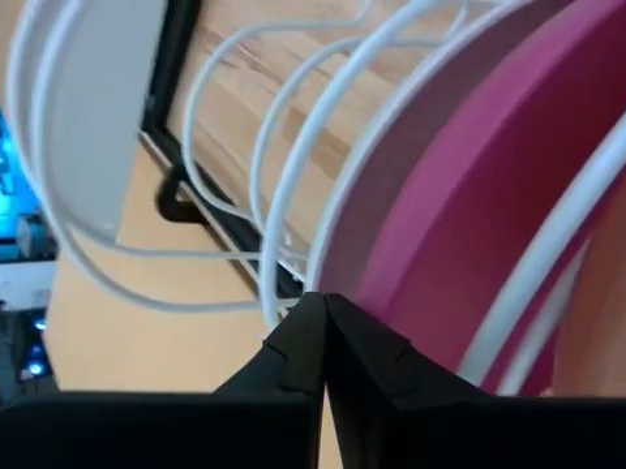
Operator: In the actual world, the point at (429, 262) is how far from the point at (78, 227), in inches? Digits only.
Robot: 6.8
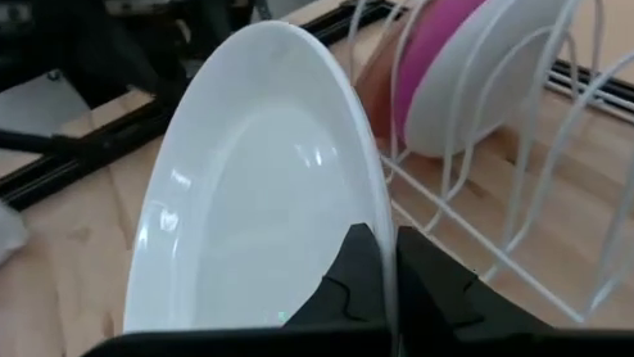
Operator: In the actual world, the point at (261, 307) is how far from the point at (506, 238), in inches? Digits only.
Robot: 9.7
